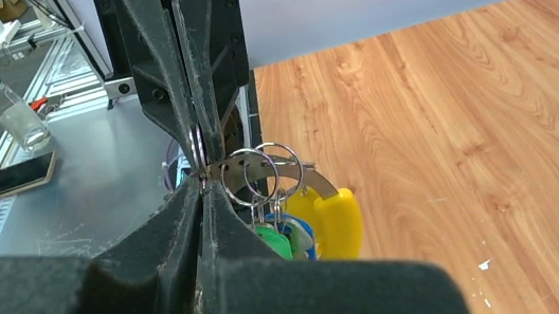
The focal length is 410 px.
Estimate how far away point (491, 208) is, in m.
0.483
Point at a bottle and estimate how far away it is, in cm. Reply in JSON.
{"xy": [17, 117], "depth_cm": 83.9}
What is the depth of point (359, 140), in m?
0.620
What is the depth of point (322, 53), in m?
0.804
